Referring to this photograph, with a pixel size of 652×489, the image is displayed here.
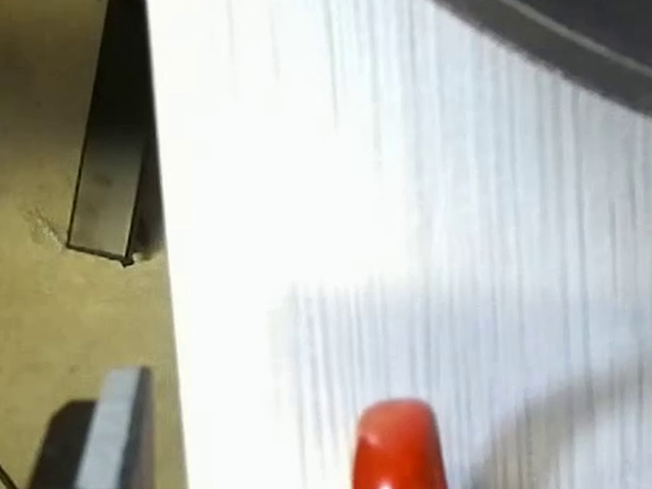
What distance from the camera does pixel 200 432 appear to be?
0.233m

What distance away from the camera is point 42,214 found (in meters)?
1.284

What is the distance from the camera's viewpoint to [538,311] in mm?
214

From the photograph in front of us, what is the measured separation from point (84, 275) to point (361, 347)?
1.103 m

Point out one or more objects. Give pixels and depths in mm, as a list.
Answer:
- desk (494,243): 214 mm

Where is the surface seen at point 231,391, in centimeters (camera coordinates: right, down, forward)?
(-2.1, 3.3, 23.0)

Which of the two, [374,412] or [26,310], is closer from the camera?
[374,412]

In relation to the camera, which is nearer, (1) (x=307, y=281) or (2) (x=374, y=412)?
(2) (x=374, y=412)

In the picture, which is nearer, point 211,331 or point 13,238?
point 211,331

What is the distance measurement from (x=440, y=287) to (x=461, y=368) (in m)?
0.017

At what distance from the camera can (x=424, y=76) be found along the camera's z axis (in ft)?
0.700

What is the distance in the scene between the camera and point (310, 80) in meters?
0.218

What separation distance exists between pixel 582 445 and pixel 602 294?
0.102 feet

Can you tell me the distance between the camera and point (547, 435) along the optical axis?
0.216 m

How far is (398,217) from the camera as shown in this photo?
8.55 inches

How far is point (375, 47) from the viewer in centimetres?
21.4

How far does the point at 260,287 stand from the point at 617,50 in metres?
0.102

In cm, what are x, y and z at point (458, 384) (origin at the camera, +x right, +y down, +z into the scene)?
(2.7, 2.9, 21.8)
